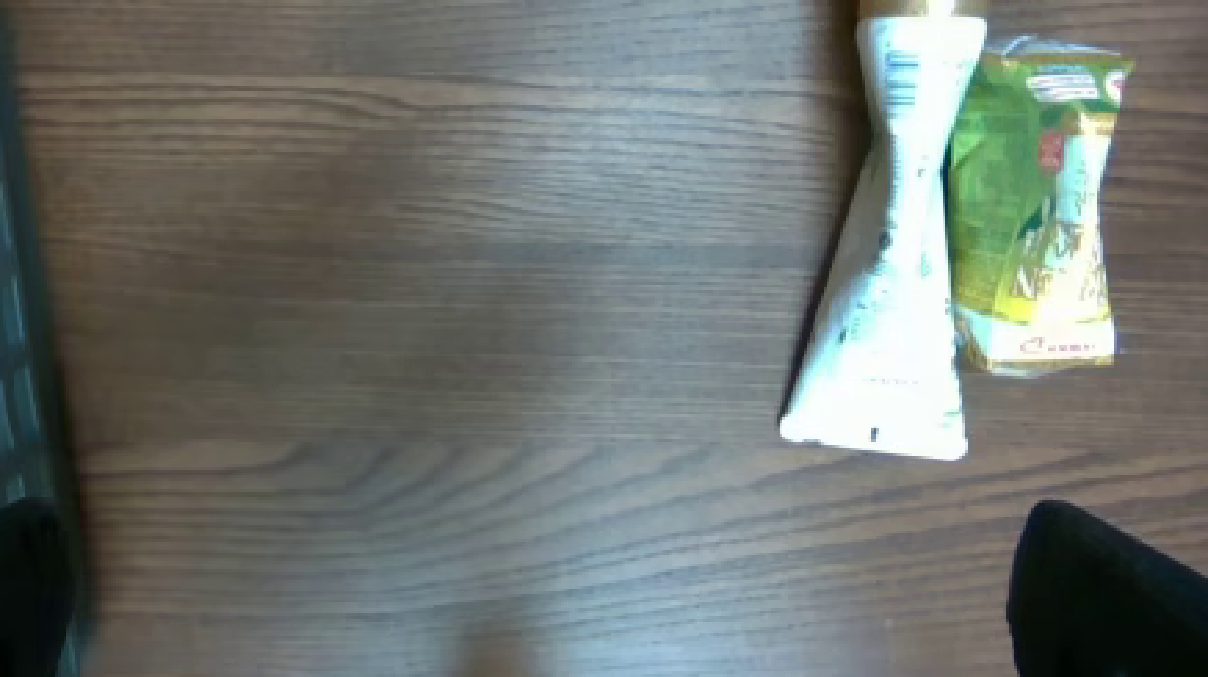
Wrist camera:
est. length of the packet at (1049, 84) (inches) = 5.2
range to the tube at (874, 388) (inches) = 14.8
